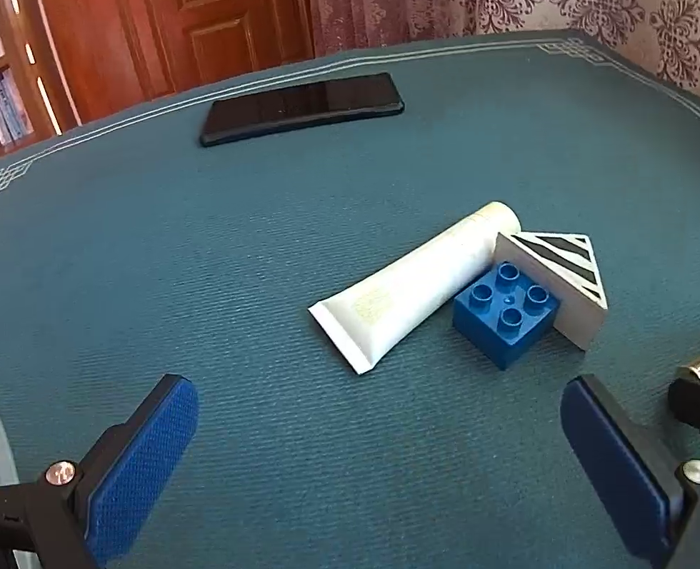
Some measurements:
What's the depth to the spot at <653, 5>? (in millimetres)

330 millimetres, roughly.

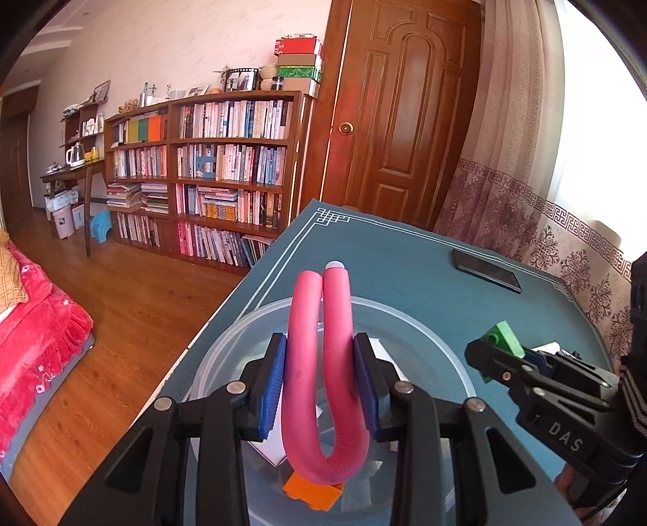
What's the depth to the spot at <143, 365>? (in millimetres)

850 millimetres, roughly.

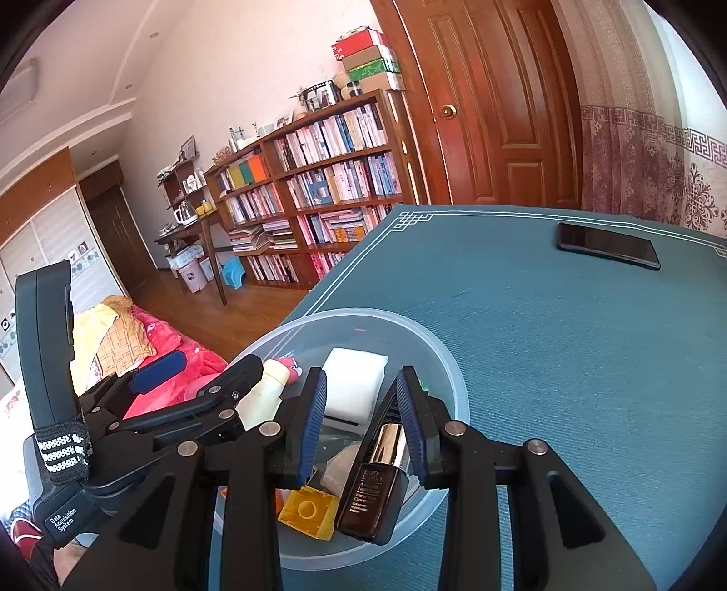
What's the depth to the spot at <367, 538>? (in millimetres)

84 millimetres, roughly.

